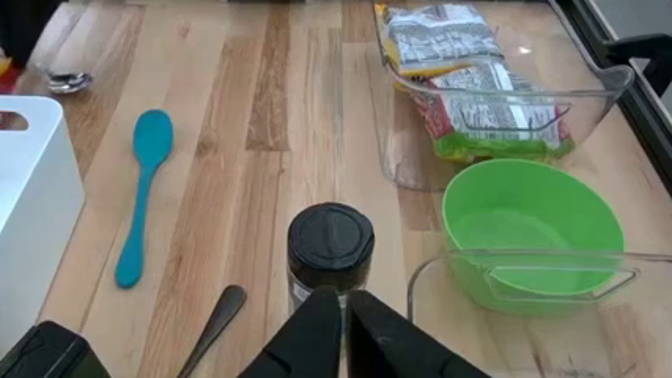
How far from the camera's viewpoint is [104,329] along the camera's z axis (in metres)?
0.323

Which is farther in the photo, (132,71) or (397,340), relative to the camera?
(132,71)

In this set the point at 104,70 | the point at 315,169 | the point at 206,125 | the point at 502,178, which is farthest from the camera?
the point at 104,70

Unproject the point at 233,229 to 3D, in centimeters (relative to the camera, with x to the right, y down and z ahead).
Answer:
(-8.0, 3.1, 39.0)

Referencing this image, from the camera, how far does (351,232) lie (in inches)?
10.20

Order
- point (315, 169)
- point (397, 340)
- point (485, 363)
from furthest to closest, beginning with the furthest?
1. point (315, 169)
2. point (485, 363)
3. point (397, 340)

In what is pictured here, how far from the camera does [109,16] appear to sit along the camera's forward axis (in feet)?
1.975

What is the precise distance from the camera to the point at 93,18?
0.600 metres

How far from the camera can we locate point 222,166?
43.8 centimetres

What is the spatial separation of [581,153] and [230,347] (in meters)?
0.356

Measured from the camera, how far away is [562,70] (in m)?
0.574

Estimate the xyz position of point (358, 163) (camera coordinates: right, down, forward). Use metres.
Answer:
(0.018, -0.022, 0.452)

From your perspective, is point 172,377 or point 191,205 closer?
point 172,377

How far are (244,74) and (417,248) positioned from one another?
270 mm

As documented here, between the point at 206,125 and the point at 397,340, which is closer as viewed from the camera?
the point at 397,340

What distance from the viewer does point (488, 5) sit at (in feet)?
2.200

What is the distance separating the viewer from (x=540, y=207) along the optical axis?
1.322 ft

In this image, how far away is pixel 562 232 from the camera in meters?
0.396

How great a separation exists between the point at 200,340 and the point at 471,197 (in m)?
0.224

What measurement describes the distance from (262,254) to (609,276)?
23.4cm

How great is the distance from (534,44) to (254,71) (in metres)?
0.321

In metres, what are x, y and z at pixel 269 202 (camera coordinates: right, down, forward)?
(-0.055, 0.011, 0.412)

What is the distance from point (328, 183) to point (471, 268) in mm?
147
